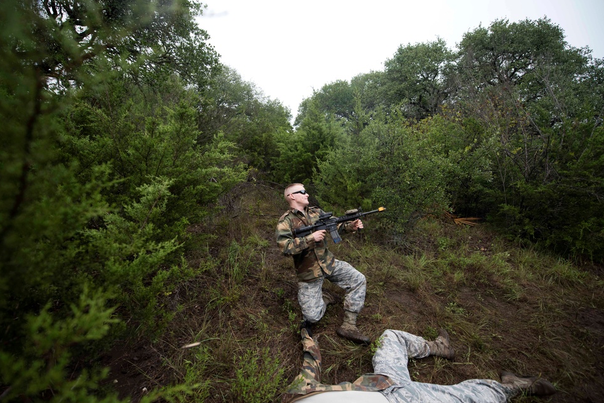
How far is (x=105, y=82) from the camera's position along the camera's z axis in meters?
1.97

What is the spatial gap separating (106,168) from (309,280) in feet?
7.12

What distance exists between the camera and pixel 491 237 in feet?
17.2

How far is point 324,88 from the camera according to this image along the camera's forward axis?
101ft

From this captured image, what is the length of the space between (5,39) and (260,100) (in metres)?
17.4

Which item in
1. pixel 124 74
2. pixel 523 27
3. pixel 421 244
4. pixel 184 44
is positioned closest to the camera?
pixel 124 74

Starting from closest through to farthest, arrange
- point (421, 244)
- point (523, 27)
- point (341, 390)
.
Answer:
point (341, 390) < point (421, 244) < point (523, 27)

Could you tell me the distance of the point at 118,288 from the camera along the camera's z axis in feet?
5.05

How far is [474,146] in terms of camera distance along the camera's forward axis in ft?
19.5

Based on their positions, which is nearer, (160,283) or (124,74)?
(160,283)

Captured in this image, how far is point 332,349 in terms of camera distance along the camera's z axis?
2.46 metres

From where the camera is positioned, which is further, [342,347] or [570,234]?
[570,234]

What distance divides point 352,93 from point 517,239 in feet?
90.2

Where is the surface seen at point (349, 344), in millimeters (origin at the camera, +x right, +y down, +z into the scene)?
(514, 1569, 2509)

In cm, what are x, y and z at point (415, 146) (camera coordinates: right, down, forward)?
(203, -99, 418)

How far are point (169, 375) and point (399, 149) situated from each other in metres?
4.40

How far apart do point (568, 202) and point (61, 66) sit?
7337mm

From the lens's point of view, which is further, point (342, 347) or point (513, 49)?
point (513, 49)

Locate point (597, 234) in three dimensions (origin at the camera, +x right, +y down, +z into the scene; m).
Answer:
(5.11, 0.57, 4.08)

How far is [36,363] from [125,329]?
2.90ft

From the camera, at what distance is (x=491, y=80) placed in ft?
30.2

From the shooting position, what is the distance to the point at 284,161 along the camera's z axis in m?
7.24

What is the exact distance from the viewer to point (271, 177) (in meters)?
7.86
